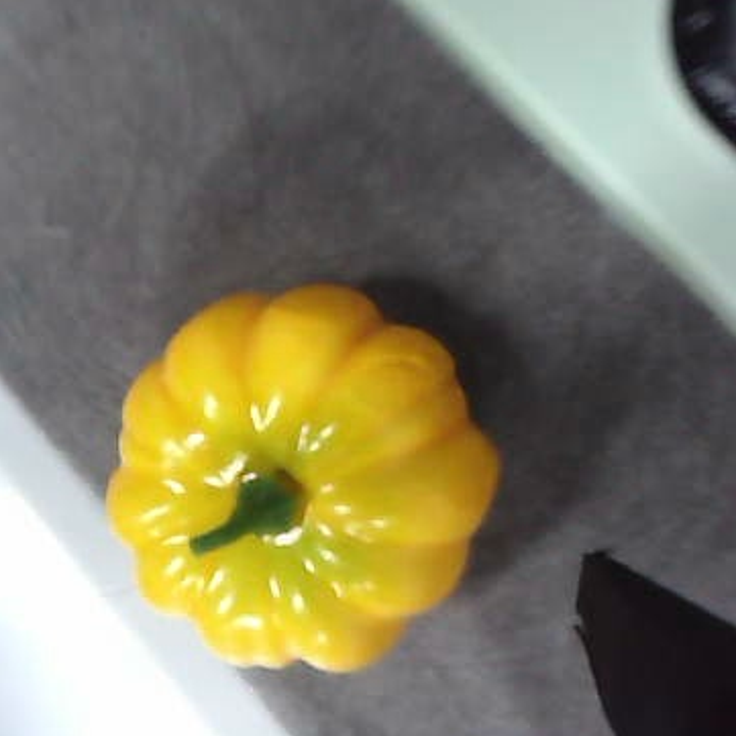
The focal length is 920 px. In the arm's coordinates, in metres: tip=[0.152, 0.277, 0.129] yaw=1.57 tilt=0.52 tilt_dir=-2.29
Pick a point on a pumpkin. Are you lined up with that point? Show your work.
Pumpkin: pixel (300, 469)
Where the gripper would land: (358, 511)
Gap right in the image: about -0.012 m
Gap up in the image: about 0.007 m
Image right, in the arm's axes = (cos(yaw), sin(yaw)) = (cos(1.57), sin(1.57)) = (0.001, 1.000)
Image up, in the arm's axes = (-sin(yaw), cos(yaw)) = (-1.000, 0.001)
Move = gap right * image right + gap up * image up = -0.012 * (0.001, 1.000) + 0.007 * (-1.000, 0.001) = (-0.007, -0.012) m
Goal = tip + move = (0.152, 0.277) + (-0.007, -0.012) = (0.145, 0.265) m
Distance to move = sqrt((-0.007)^2 + (-0.012)^2) = 0.014 m
Lined up (within 0.02 m)? 0.014 < 0.02, so yes
